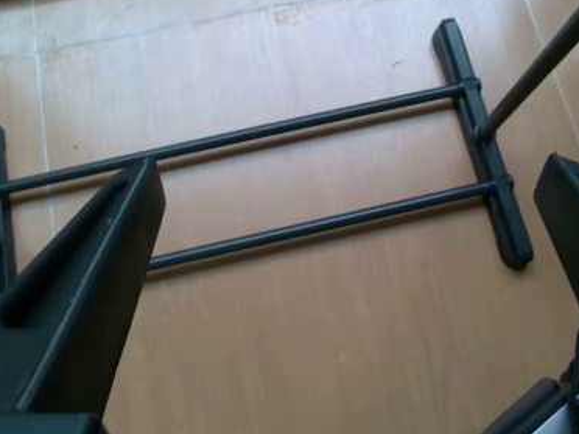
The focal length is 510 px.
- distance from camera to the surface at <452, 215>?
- 28.6 in.
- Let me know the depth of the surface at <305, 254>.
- 28.5 in.
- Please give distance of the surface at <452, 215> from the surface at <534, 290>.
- 6.0 in.
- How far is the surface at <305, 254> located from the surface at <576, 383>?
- 14.6 in.
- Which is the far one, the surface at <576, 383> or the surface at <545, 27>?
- The surface at <545, 27>.
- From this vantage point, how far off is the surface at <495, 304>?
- 27.4 in.
